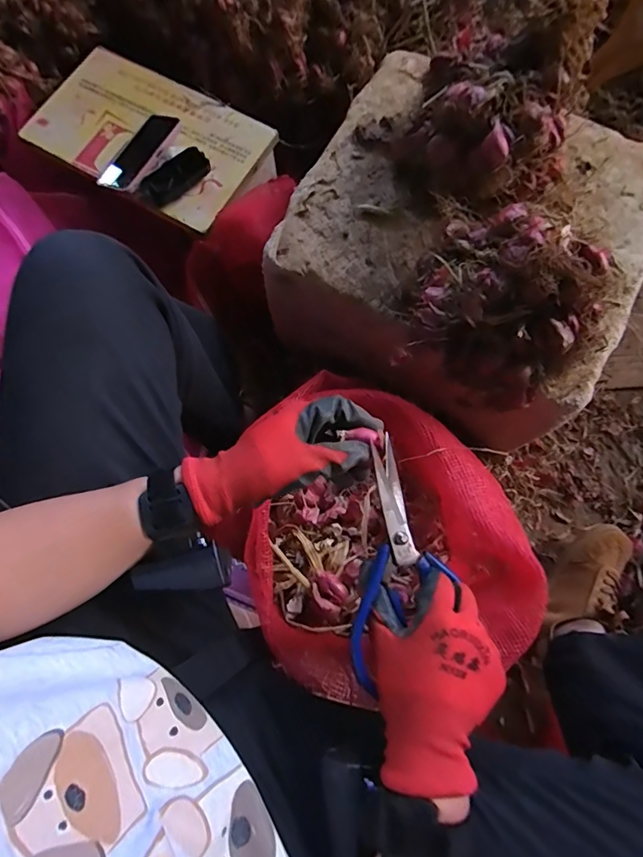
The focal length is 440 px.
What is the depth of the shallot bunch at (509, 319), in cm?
46.9
